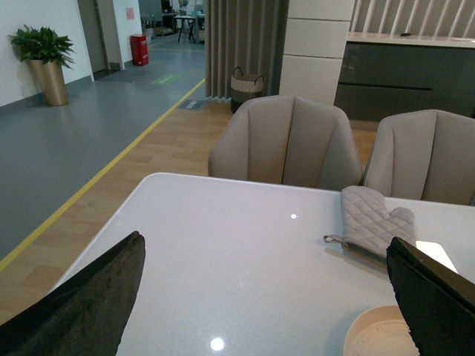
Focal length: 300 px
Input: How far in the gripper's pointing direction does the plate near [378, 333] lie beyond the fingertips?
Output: 182 millimetres.
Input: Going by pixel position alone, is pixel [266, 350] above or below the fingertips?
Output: Below.
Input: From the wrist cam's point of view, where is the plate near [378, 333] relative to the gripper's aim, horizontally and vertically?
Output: 198 millimetres right and 335 millimetres down.
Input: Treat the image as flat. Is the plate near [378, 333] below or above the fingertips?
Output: Below.
